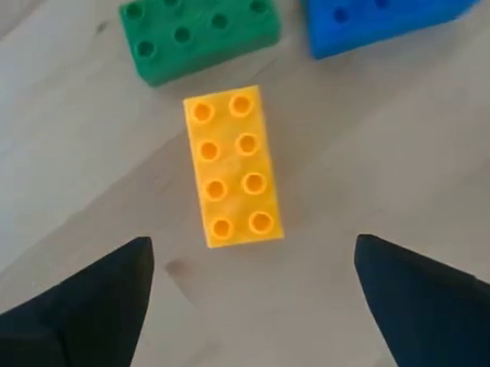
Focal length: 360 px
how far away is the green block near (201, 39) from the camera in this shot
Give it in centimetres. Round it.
15 centimeters.
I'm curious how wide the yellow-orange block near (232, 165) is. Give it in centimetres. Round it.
3 centimeters.
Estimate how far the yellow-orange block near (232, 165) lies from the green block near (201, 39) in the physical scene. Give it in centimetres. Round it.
6 centimeters.
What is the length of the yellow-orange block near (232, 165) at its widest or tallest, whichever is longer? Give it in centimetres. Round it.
6 centimeters.
